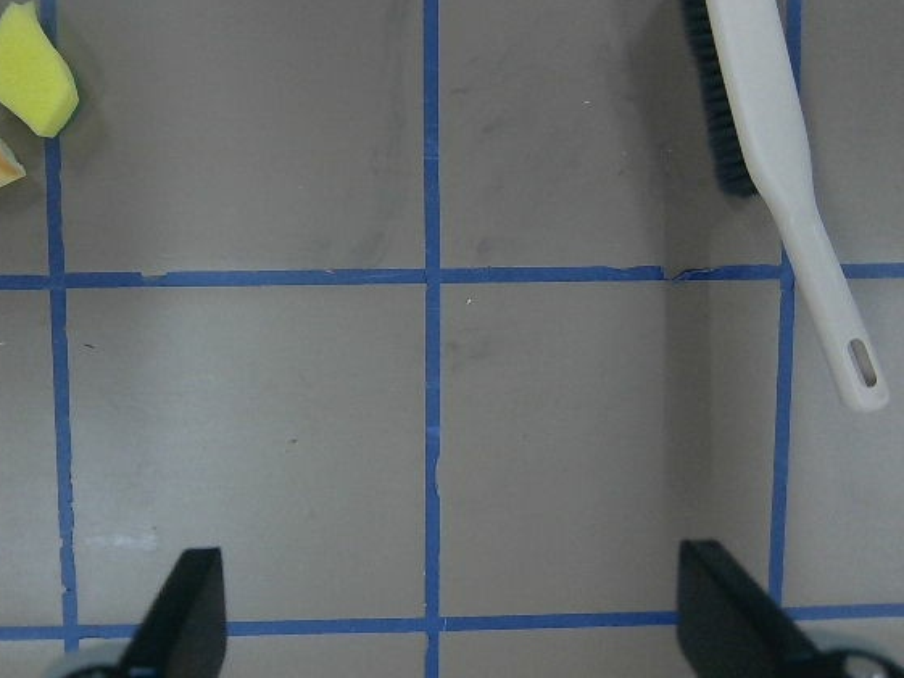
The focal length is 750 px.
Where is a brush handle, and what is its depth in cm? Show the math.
Location: (848, 348)
Edge pixels: (794, 211), (872, 409)
Span in pixels = sqrt((872 - 794)**2 + (409 - 211)**2) = 213 px
True span ~ 12.0 cm
Depth = focal length * true span / span in pixels = 750 * 12.0 / 213 = 42.3 cm
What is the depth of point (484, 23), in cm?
48.0
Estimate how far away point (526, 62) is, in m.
0.482
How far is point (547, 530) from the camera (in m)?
0.508
